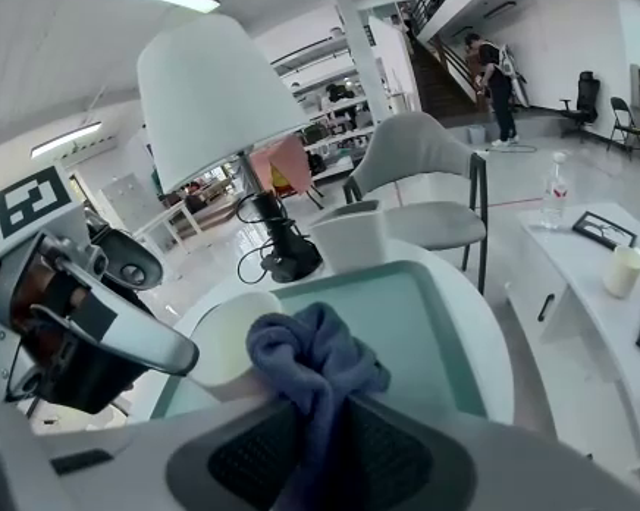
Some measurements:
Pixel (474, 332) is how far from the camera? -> 159mm
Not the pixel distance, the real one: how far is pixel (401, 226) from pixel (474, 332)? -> 683mm
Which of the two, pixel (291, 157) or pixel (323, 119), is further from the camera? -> pixel (323, 119)
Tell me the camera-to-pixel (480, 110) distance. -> 3520mm
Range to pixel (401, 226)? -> 798mm
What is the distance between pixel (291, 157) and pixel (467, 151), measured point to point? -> 1801mm
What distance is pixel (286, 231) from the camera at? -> 344mm
